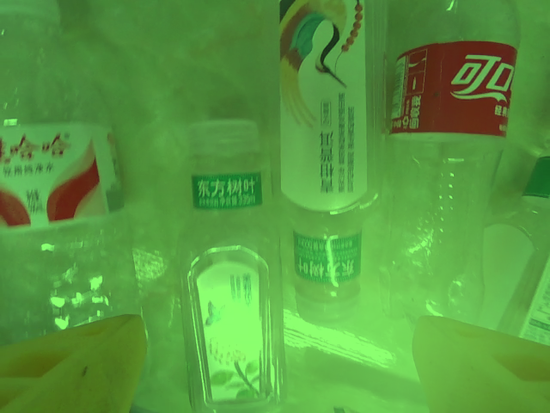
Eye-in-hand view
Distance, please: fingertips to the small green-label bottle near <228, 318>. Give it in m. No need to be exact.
0.09
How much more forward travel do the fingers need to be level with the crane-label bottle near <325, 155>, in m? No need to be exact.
0.09
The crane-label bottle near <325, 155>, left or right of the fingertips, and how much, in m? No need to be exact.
right 0.02
